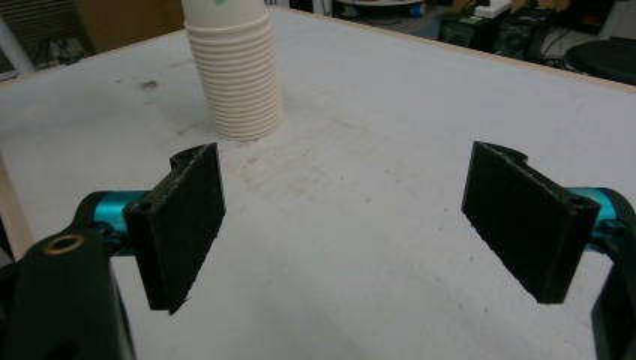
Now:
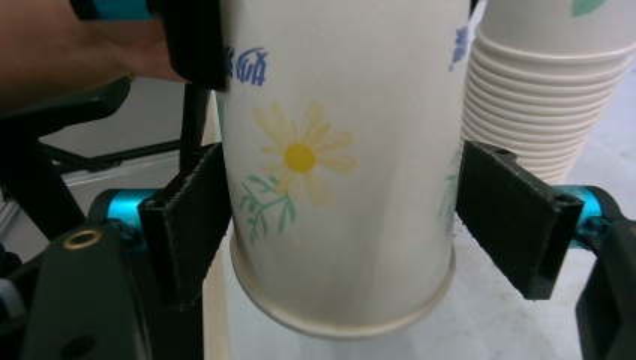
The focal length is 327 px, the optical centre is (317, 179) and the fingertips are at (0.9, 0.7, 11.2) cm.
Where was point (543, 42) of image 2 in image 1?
[218, 22]
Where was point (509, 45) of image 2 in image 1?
[206, 27]
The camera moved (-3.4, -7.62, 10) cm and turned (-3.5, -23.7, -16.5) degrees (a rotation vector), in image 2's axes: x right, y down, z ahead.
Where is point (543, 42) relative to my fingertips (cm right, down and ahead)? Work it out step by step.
Same point in image 1: (218, 22)
Lens distortion: small
Corrected for the turn = (218, 22) rotated by (3.5, 23.7, 16.5) degrees = (406, -4)
Disparity in x = 406 - 543 = -137 px
Pixels from centre = 406 - 317 = 89 px
Depth = (focal length · move right - pixels from centre · move ahead) / disparity = (327 · (-3.4) - 89 · 10) / (-137) = (-1111.8 - 890) / (-137) = -2001.8 / (-137) = 14.6 cm
Right of the camera = (x - centre x) · depth / focal length = (543 - 317) · 14.6 / 327 = 10.1 cm
Down from the camera = (y - centre y) · depth / focal length = (42 - 179) · 14.6 / 327 = -6.1 cm
Offset = (right, down, depth) - fingertips = (10.1, -6.1, 14.6) - (0.9, 0.7, 11.2) = (9.2, -6.8, 3.4) cm
Would closing now pinch that exact spot? no
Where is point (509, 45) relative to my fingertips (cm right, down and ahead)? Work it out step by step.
Same point in image 1: (206, 27)
Lens distortion: small
Corrected for the turn = (206, 27) rotated by (3.5, 23.7, 16.5) degrees = (393, 0)
Disparity in x = 393 - 509 = -116 px
Pixels from centre = 393 - 317 = 76 px
Depth = (focal length · move right - pixels from centre · move ahead) / disparity = (327 · (-3.4) - 76 · 10) / (-116) = (-1111.8 - 760) / (-116) = -1871.8 / (-116) = 16.1 cm
Right of the camera = (x - centre x) · depth / focal length = (509 - 317) · 16.1 / 327 = 9.5 cm
Down from the camera = (y - centre y) · depth / focal length = (45 - 179) · 16.1 / 327 = -6.6 cm
Offset = (right, down, depth) - fingertips = (9.5, -6.6, 16.1) - (0.9, 0.7, 11.2) = (8.6, -7.3, 4.9) cm
Would closing now pinch that exact spot? no
